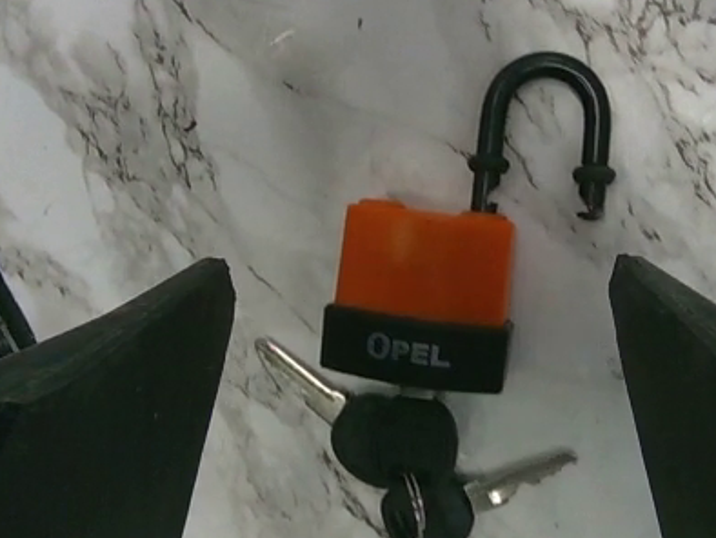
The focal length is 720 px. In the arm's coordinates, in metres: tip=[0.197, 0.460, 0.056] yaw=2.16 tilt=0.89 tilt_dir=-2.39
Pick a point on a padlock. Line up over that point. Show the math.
Padlock: at (418, 313)
Spot straight below the gripper: (442, 263)
Gap right in the picture ≈ -0.006 m
Gap up in the picture ≈ -0.012 m
Picture right, in the arm's axes = (cos(yaw), sin(yaw)) = (cos(2.16), sin(2.16)) = (-0.556, 0.831)
Picture up, in the arm's axes = (-sin(yaw), cos(yaw)) = (-0.831, -0.556)
Move = gap right × picture right + gap up × picture up = -0.006 × (-0.556, 0.831) + (-0.012) × (-0.831, -0.556) = (0.013, 0.002) m
New position = tip + move = (0.197, 0.460) + (0.013, 0.002) = (0.210, 0.462) m
Distance to move = √(0.013² + 0.002²) = 0.013 m
Already lined up (within 0.02 m)? 0.013 < 0.02, so yes
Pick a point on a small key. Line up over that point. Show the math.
Small key: at (431, 513)
Spot straight below the gripper: (442, 263)
Gap right in the picture ≈ -0.006 m
Gap up in the picture ≈ -0.065 m
Picture right, in the arm's axes = (cos(yaw), sin(yaw)) = (cos(2.16), sin(2.16)) = (-0.556, 0.831)
Picture up, in the arm's axes = (-sin(yaw), cos(yaw)) = (-0.831, -0.556)
Move = gap right × picture right + gap up × picture up = -0.006 × (-0.556, 0.831) + (-0.065) × (-0.831, -0.556) = (0.057, 0.031) m
New position = tip + move = (0.197, 0.460) + (0.057, 0.031) = (0.254, 0.491) m
Distance to move = √(0.057² + 0.031²) = 0.065 m
Already lined up (within 0.02 m)? 0.065 ≥ 0.02, so no
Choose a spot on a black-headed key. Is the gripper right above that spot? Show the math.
Black-headed key: at (386, 435)
Spot straight below the gripper: (442, 263)
Gap right in the picture ≈ -0.016 m
Gap up in the picture ≈ -0.044 m
Picture right, in the arm's axes = (cos(yaw), sin(yaw)) = (cos(2.16), sin(2.16)) = (-0.556, 0.831)
Picture up, in the arm's axes = (-sin(yaw), cos(yaw)) = (-0.831, -0.556)
Move = gap right × picture right + gap up × picture up = -0.016 × (-0.556, 0.831) + (-0.044) × (-0.831, -0.556) = (0.045, 0.011) m
New position = tip + move = (0.197, 0.460) + (0.045, 0.011) = (0.242, 0.471) m
Distance to move = √(0.045² + 0.011²) = 0.046 m
Lined up (within 0.02 m)? 0.046 ≥ 0.02, so no
